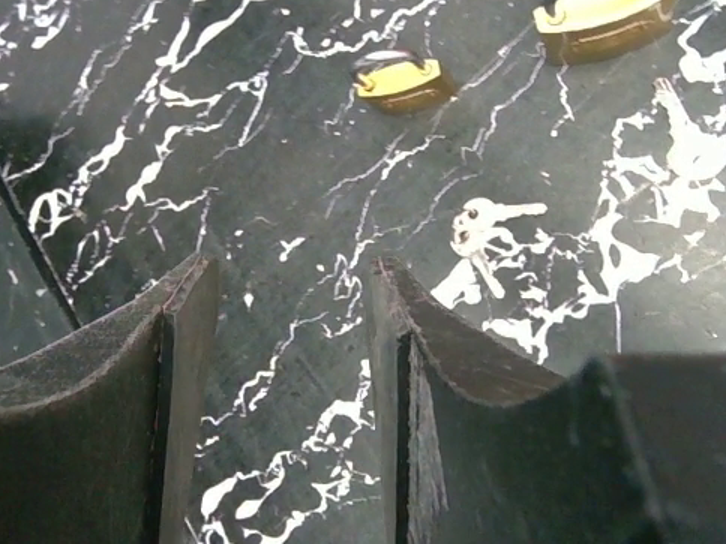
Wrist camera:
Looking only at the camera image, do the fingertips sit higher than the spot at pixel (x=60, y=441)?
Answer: yes
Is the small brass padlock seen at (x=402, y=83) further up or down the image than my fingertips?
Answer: up
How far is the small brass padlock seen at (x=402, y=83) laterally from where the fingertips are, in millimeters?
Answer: right by 44 mm
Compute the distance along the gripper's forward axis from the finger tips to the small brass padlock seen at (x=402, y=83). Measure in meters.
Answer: about 0.129 m
